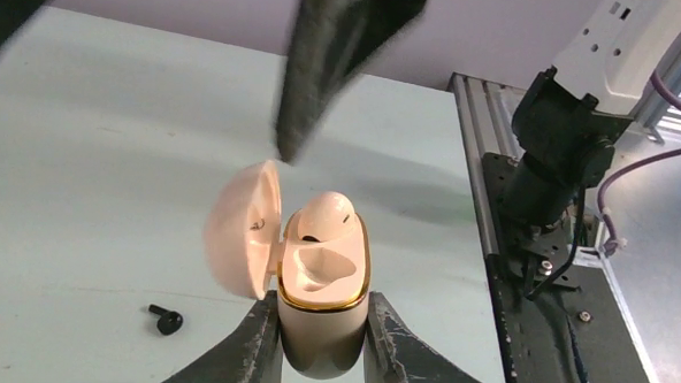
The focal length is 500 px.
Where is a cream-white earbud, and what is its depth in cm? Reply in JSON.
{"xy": [328, 217], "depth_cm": 13.3}
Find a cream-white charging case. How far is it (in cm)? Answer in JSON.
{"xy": [318, 262], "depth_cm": 12.4}
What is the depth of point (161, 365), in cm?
33.6
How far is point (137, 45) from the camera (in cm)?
63.7
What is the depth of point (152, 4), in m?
0.70
